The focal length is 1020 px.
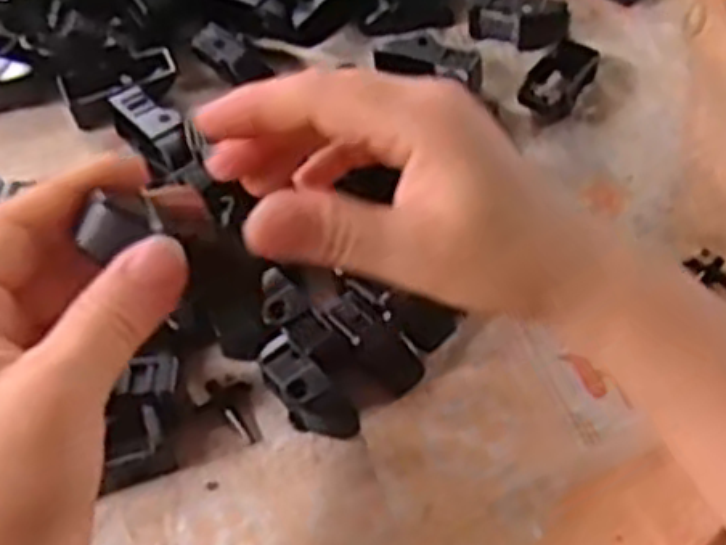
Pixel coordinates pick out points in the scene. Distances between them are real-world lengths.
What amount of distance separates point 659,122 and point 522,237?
18.8 cm

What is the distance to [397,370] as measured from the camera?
1.270 feet

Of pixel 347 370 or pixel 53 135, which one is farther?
pixel 53 135

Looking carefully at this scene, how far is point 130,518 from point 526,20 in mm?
287

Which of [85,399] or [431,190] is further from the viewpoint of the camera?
[431,190]

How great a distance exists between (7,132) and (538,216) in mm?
278

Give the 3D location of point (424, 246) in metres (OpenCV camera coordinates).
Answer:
(0.019, -0.008, 0.305)

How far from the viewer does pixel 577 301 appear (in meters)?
0.316

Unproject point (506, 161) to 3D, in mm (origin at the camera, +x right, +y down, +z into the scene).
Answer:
(44, -34, 308)

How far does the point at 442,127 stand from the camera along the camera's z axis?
30.6cm

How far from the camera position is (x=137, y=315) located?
10.98 inches

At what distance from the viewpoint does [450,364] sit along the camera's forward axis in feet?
1.293

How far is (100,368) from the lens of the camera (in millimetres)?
270

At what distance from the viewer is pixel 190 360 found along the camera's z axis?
399mm

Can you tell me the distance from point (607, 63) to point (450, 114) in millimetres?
209

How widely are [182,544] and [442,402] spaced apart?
0.103 m

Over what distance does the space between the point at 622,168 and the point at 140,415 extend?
0.232 metres

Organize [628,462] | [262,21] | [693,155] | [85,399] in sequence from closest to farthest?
[85,399] → [628,462] → [693,155] → [262,21]

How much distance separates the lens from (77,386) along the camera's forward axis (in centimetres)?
26.5

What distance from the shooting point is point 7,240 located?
0.934 feet

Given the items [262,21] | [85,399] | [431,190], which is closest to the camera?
[85,399]

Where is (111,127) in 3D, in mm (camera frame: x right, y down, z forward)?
(-112, -65, 476)

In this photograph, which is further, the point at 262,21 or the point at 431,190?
the point at 262,21
